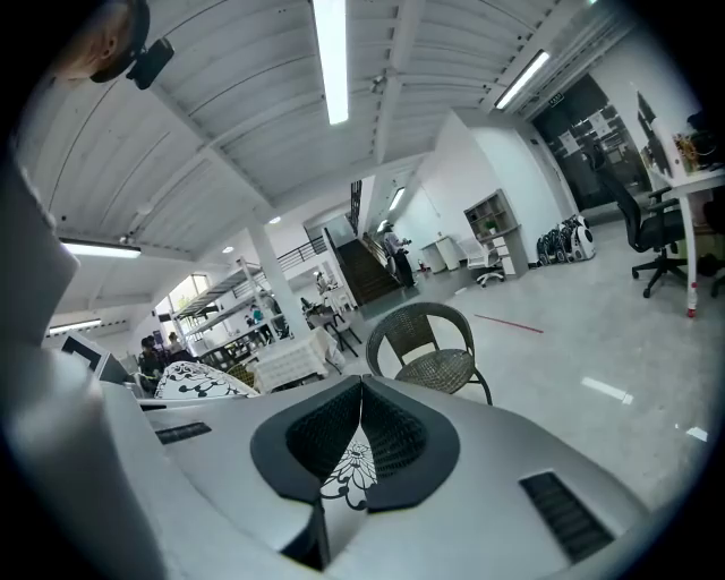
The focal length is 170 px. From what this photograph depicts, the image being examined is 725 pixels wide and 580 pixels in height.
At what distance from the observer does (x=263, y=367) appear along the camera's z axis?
1323 millimetres

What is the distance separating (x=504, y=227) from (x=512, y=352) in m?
2.14

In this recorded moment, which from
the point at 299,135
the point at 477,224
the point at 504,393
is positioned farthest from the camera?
the point at 477,224

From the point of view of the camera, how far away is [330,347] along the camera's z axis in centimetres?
193.4

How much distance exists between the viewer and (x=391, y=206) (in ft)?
15.31

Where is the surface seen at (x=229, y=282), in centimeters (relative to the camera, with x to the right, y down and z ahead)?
(-206.0, -10.5, 223.7)

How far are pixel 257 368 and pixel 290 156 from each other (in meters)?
2.56

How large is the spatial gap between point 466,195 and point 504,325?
2.48 meters

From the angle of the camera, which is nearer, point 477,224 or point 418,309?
point 418,309

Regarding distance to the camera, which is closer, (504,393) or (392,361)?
(504,393)

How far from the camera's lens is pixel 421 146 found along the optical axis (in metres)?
2.62

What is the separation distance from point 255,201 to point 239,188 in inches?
17.32

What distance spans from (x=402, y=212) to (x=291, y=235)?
17.053ft

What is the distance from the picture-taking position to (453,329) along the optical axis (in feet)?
5.74

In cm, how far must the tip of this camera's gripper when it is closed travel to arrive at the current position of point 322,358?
147.0

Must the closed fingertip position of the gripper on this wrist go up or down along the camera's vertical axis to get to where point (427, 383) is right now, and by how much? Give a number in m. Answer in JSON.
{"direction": "down", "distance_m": 0.369}

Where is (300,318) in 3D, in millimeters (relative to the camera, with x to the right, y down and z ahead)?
(-1000, 470, 2617)

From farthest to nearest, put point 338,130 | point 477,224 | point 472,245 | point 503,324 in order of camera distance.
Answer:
point 477,224 > point 472,245 > point 338,130 > point 503,324

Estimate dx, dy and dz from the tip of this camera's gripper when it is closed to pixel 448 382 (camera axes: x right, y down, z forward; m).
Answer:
(0.360, 0.336, 0.515)

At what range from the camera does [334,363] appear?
6.412 feet

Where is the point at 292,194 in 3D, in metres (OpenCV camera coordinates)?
(-1.179, -1.592, 2.526)

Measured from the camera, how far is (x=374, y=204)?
4324mm

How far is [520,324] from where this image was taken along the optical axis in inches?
45.69

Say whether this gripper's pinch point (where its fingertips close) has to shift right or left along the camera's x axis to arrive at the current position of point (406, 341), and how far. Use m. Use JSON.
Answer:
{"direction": "right", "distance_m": 0.259}

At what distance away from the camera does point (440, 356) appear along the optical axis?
84.7cm

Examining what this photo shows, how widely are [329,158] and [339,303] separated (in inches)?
141.91

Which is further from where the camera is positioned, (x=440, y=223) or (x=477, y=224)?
(x=440, y=223)
